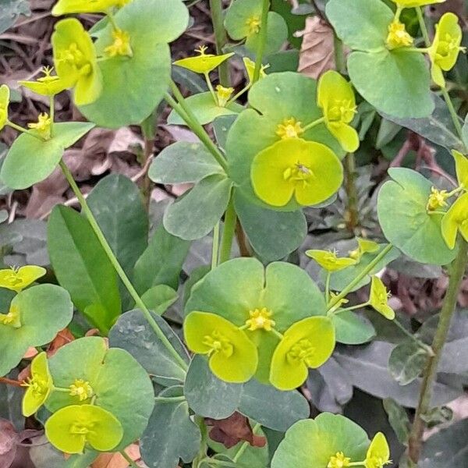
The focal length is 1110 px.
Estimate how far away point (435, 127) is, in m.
0.267
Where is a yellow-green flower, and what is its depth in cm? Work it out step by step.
Position in the image: (296, 172)
Endpoints: (250, 175), (342, 170)
Apparent size = √((342 − 250)² + (175 − 170)²) = 92 px
Real size ≈ 1.6 cm
Distance from the camera = focal length × real size ÷ apparent size = 1110 × 1.6 ÷ 92 = 19.3 cm
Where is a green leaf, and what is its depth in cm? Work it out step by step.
Position in the image: (122, 222)
Endpoints: (112, 174), (131, 303)
Apparent size = √((131 − 112)² + (303 − 174)²) = 130 px
Real size ≈ 3.6 cm
Distance from the camera = focal length × real size ÷ apparent size = 1110 × 3.6 ÷ 130 = 30.7 cm
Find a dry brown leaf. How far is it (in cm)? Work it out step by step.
Position in the image: (316, 48)
Endpoints: (315, 79), (317, 16)
Apparent size = √((317 − 315)² + (79 − 16)²) = 63 px
Real size ≈ 1.9 cm
Distance from the camera = focal length × real size ÷ apparent size = 1110 × 1.9 ÷ 63 = 33.5 cm
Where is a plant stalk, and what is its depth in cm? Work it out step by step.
Position in the image: (437, 350)
Endpoints: (411, 459), (464, 241)
Apparent size = √((464 − 411)² + (459 − 241)²) = 224 px
Real size ≈ 5.0 cm
Distance from the camera = focal length × real size ÷ apparent size = 1110 × 5.0 ÷ 224 = 24.8 cm
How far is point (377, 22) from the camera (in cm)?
19.6
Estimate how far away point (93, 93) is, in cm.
18.1
